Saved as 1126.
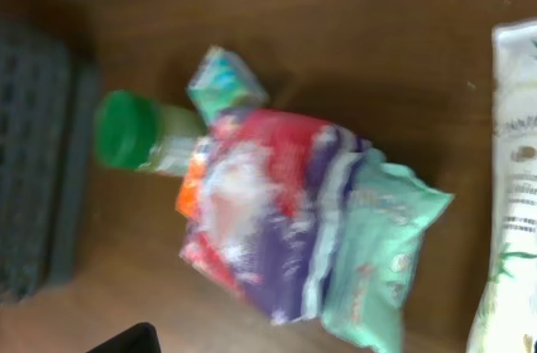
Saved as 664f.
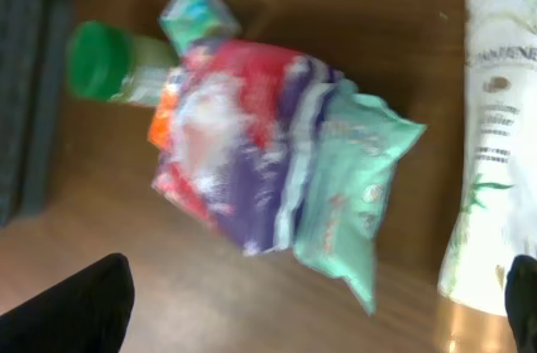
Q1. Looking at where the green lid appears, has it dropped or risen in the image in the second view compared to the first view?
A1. risen

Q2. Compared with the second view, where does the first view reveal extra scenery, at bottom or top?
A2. top

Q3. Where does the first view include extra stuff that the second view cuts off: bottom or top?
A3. top

